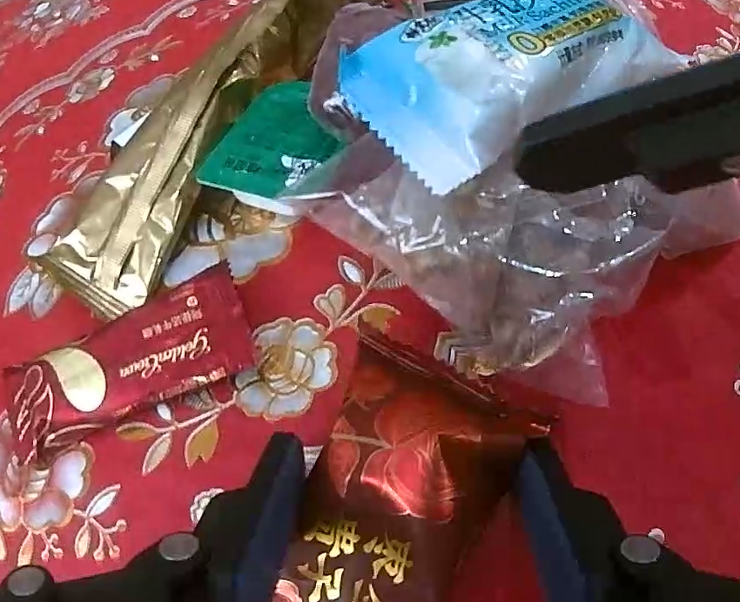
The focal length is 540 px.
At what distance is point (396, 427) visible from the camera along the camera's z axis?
106 mm

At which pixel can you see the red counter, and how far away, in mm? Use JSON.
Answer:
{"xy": [718, 436], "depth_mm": 119}

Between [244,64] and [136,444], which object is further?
[244,64]

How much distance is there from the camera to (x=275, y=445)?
11.0 cm

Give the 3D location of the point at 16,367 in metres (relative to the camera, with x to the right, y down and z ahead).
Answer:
(-0.110, 0.020, 0.139)

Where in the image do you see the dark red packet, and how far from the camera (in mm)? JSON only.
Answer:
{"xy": [403, 514], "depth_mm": 98}

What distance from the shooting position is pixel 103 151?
20.2 cm

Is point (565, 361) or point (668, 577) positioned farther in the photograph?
point (565, 361)

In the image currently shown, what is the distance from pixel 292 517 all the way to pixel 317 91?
11.1cm

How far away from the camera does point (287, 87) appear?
0.584 ft

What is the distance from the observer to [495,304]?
12.6 centimetres

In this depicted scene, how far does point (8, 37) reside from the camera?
0.295 metres

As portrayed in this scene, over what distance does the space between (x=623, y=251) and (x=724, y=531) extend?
0.079 meters

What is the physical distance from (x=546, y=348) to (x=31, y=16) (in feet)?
1.382

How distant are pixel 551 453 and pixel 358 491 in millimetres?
40

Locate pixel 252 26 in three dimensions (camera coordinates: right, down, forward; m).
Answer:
(-0.043, -0.097, 0.168)

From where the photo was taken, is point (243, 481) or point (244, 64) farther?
point (244, 64)

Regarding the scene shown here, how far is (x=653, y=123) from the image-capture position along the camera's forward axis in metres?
0.073

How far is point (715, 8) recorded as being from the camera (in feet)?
0.725
